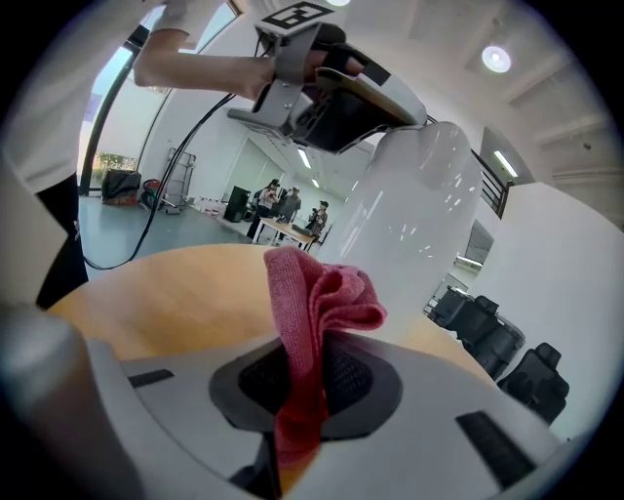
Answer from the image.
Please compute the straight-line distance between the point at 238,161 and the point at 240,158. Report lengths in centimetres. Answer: About 12.1 centimetres
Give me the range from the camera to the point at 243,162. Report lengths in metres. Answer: About 3.874 metres
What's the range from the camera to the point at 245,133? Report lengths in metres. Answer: About 3.272 metres
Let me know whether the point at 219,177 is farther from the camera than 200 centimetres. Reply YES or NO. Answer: YES
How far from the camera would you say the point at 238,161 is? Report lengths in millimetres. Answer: About 3654 millimetres
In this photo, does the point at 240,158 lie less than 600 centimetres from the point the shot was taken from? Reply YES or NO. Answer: YES
